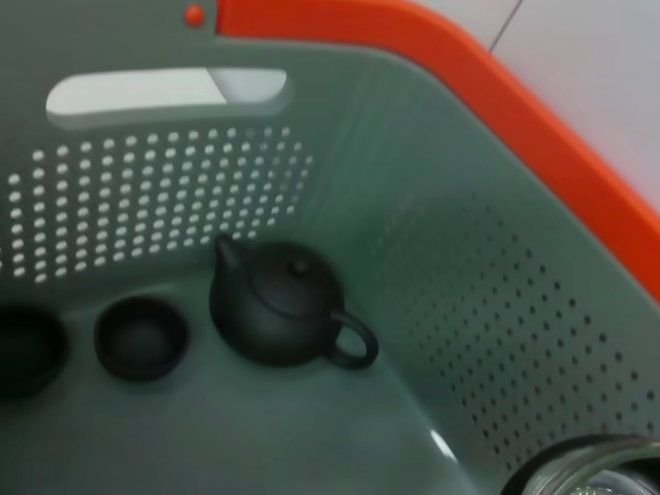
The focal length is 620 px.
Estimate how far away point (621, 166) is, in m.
0.272
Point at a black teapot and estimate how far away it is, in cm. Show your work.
Pixel: (275, 301)
Edges: (289, 365), (302, 248)
Span in pixels = √((302 - 289)² + (365 - 248)²) = 118 px
Physical span ≈ 6.9 cm
Depth = focal length × physical span / span in pixels = 620 × 6.9 / 118 = 36.3 cm
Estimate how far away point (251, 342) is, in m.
0.353
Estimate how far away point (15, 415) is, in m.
0.309
